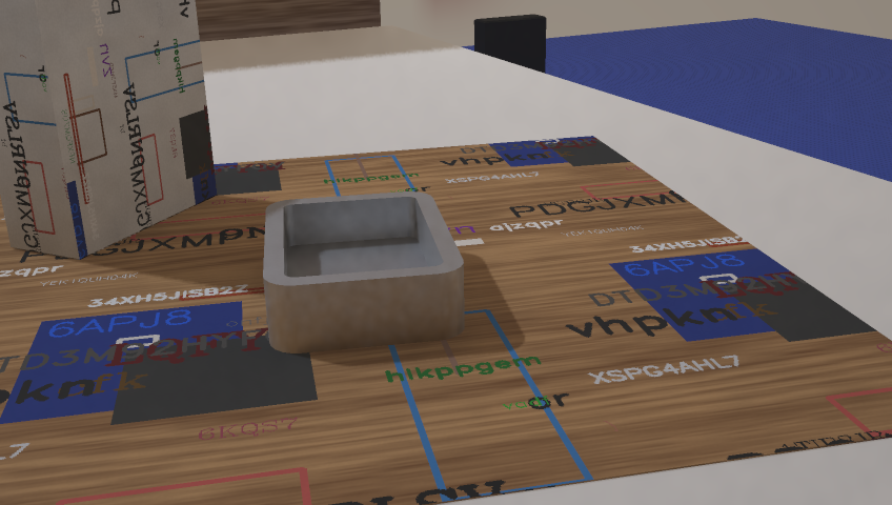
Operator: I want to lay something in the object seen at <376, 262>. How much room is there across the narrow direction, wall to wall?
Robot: 4.5cm.
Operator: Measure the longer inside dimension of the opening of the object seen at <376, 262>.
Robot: 6.5cm.
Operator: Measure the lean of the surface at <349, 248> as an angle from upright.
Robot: 90°.
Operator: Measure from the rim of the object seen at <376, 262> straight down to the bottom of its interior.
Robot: 1.5cm.
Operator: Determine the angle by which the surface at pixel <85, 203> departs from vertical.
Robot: 0°.
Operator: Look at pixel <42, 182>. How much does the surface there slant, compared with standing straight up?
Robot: 0°.
